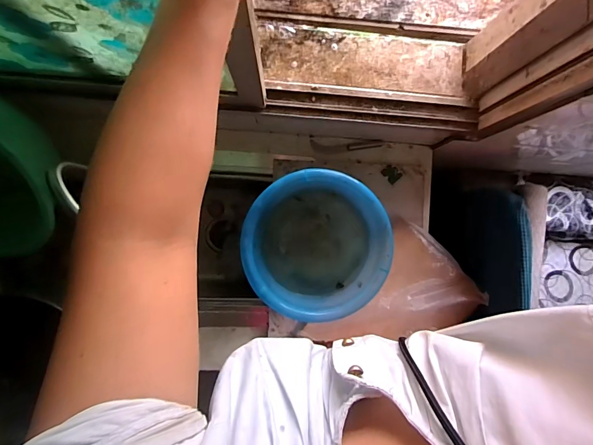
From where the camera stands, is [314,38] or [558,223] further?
[558,223]

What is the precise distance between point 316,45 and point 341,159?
25.7 cm

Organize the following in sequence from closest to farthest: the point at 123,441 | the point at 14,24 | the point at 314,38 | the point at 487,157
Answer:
1. the point at 123,441
2. the point at 14,24
3. the point at 314,38
4. the point at 487,157

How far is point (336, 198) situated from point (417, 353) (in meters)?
0.540

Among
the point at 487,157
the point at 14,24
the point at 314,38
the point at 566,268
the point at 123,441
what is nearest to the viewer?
the point at 123,441

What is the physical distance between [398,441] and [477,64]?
28.11 inches

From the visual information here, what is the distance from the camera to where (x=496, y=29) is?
2.080 ft

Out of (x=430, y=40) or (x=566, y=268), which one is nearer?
(x=430, y=40)

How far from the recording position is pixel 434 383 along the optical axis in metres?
0.257

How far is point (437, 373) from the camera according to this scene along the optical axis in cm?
26.0

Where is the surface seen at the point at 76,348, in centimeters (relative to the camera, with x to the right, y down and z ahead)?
(-11.2, 6.5, 19.5)

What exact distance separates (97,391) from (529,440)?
21.8 centimetres

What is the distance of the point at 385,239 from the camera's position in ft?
2.450

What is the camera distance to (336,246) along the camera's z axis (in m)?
0.875

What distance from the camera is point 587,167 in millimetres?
1068

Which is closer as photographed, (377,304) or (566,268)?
(377,304)

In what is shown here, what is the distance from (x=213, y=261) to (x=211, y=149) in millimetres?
790

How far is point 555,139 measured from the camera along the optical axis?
1.095m

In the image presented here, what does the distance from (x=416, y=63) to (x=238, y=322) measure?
28.34 inches

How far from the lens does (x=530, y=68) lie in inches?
22.34

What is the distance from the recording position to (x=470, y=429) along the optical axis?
20.4 cm

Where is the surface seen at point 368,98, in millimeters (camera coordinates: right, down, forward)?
(150, -253, 732)

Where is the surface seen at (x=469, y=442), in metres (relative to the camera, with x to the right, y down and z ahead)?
(0.099, 0.126, 0.200)
